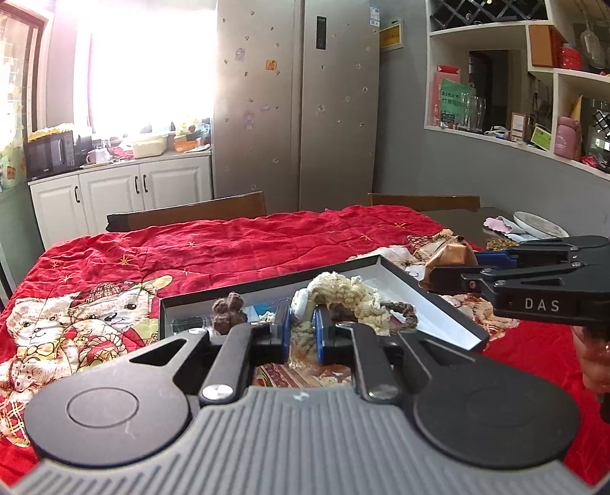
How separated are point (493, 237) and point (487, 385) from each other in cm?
74.4

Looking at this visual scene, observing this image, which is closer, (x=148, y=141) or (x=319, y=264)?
(x=319, y=264)

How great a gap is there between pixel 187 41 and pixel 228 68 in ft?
3.216

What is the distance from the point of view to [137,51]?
1.509m

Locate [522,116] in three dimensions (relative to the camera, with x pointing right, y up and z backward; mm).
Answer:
(883, 504, -798)

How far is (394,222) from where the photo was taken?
25.50 inches

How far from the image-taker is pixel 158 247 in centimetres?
49.1

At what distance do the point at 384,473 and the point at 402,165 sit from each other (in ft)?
5.161

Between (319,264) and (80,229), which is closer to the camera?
(319,264)

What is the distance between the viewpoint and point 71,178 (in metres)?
1.329

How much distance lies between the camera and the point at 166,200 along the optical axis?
5.300ft

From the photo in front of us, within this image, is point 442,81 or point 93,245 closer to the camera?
point 93,245

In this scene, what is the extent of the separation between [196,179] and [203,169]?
7.8cm

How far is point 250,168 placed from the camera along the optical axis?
1.383 meters

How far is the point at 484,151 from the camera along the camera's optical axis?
94.7 centimetres

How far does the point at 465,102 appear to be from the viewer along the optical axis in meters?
1.030

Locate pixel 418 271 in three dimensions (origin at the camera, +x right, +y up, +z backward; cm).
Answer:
(19.6, -5.0, -44.9)

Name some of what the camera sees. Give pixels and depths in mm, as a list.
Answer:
- plate (538,224): 659 mm
- packet (452,257): 183 mm
- black shallow box (439,305): 321 mm
- red teddy-bear quilt (229,243): 511 mm
- cream fluffy scrunchie (351,295): 162 mm
